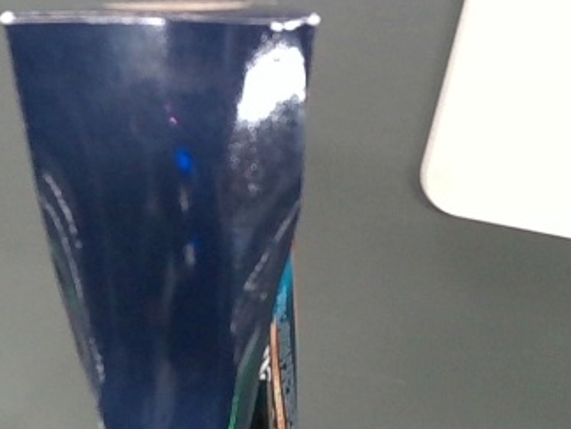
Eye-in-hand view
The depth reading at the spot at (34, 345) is 60.2 centimeters.
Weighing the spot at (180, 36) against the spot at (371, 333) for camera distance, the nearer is the spot at (180, 36).
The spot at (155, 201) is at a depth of 7.8 centimeters.
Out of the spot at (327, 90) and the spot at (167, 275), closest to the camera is the spot at (167, 275).
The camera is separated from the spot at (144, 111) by 7.5 centimeters.
